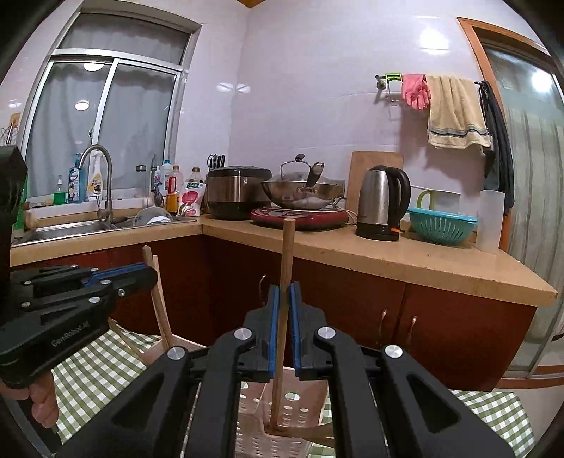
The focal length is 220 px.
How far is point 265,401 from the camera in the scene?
0.18 metres

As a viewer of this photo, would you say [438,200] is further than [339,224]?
No

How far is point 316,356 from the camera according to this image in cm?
7.1

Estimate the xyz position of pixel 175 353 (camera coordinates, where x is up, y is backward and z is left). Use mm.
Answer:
(-44, -66, 41)

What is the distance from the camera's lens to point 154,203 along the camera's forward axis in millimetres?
1012

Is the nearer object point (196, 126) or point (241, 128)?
point (196, 126)

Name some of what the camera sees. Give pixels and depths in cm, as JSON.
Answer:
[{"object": "pale perforated basket", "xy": [293, 398], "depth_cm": 18.5}, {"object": "long wooden handle", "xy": [284, 282], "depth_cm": 12.0}]

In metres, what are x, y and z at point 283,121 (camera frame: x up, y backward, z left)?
(0.709, -1.189, 0.002)

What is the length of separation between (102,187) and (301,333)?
4.337 feet

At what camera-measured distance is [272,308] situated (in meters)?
0.10

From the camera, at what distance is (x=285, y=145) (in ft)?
3.94

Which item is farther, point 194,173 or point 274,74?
point 274,74

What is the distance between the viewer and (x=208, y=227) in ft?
2.55

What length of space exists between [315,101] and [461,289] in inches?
45.49

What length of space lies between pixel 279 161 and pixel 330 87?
0.55 m

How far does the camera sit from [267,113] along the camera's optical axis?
49.32 inches

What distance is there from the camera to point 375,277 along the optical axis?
1.450 ft

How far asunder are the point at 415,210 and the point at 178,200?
107.6 centimetres
